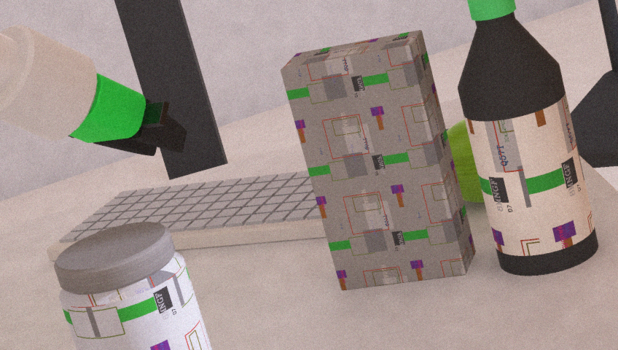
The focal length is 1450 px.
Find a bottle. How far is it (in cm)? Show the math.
Pixel: (524, 146)
Endpoints: (470, 145), (571, 123)
Span in pixels = √((571 - 470)² + (145 - 123)²) = 103 px
True span ≈ 6.8 cm
Distance from the camera = focal length · true span / span in pixels = 1450 · 6.8 / 103 = 95.7 cm
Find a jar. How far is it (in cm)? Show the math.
Pixel: (130, 292)
Endpoints: (66, 318), (189, 279)
Span in pixels = √((189 - 66)² + (318 - 279)²) = 129 px
True span ≈ 7.1 cm
Distance from the camera = focal length · true span / span in pixels = 1450 · 7.1 / 129 = 79.8 cm
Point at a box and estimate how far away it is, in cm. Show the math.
Pixel: (380, 161)
Endpoints: (349, 43), (407, 281)
Span in pixels = √((407 - 349)² + (281 - 43)²) = 245 px
True span ≈ 17.2 cm
Distance from the camera = focal length · true span / span in pixels = 1450 · 17.2 / 245 = 101.8 cm
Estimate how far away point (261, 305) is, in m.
1.06
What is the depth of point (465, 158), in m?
1.10
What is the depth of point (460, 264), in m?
1.01
